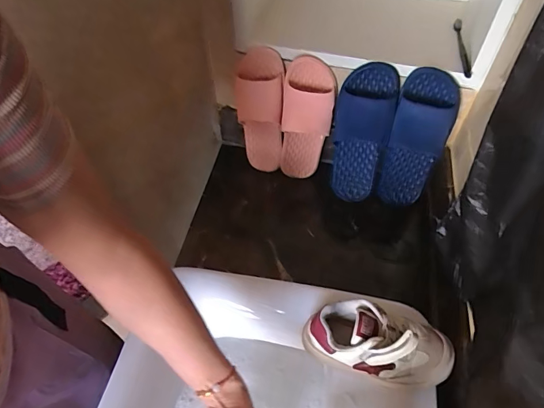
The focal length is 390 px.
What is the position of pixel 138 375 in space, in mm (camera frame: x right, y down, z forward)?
(-191, 245, 563)

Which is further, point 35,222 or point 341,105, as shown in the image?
point 341,105

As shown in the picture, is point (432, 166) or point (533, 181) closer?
point (533, 181)

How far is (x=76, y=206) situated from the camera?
1.065ft

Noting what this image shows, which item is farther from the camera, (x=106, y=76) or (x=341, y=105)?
(x=341, y=105)

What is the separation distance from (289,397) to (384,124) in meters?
0.49

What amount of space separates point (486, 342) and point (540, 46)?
0.34 metres

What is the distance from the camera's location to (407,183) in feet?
2.68

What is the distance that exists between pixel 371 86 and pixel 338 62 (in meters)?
0.07

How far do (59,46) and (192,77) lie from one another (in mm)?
300

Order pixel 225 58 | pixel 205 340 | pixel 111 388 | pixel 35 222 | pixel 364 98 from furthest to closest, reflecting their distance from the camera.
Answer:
pixel 225 58, pixel 364 98, pixel 111 388, pixel 205 340, pixel 35 222

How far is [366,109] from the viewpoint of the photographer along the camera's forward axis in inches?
28.68

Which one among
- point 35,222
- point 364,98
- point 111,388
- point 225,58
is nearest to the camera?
point 35,222

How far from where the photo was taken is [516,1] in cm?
56.3

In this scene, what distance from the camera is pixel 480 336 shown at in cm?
50.1

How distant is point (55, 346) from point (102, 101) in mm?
410

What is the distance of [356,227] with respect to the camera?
810 mm

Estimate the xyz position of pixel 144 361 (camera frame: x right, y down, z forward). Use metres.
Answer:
(-0.183, 0.227, 0.568)

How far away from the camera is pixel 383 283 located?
0.74 meters

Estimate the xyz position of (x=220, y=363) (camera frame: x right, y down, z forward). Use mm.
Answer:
(-61, 190, 467)

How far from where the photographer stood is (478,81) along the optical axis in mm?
677

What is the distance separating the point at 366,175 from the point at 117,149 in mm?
510

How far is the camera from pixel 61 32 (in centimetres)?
56.9
